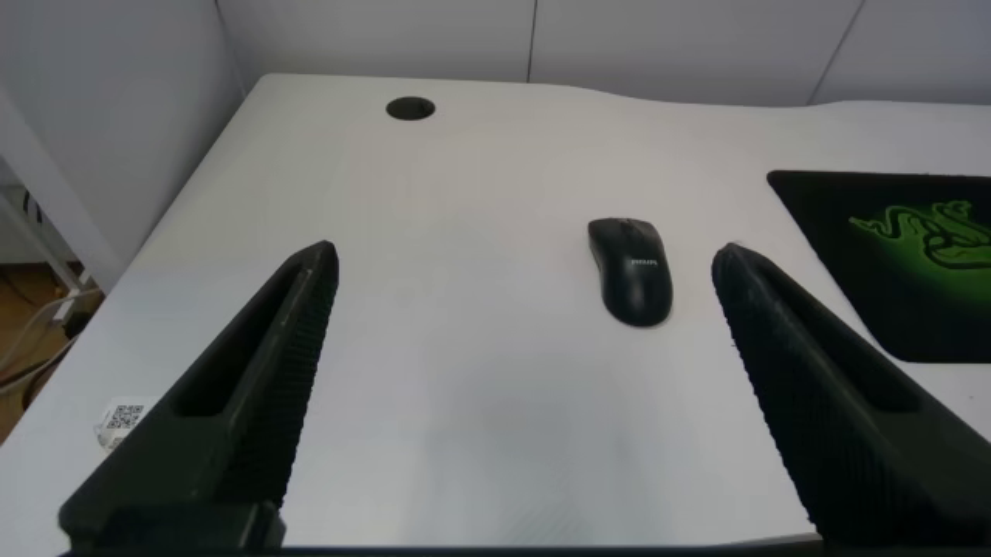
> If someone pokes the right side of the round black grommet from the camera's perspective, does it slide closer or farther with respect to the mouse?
farther
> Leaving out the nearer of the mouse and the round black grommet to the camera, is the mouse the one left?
no
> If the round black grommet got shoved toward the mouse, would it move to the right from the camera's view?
yes
